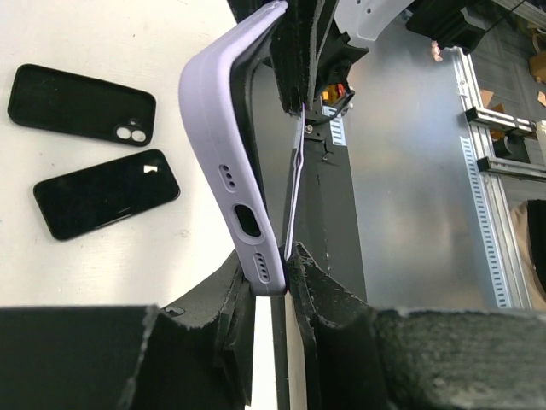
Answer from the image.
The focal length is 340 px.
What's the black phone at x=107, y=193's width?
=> Looks like 69 mm.
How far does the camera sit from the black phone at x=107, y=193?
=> 388 mm from the camera.
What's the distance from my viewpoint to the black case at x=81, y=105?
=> About 396 mm from the camera.
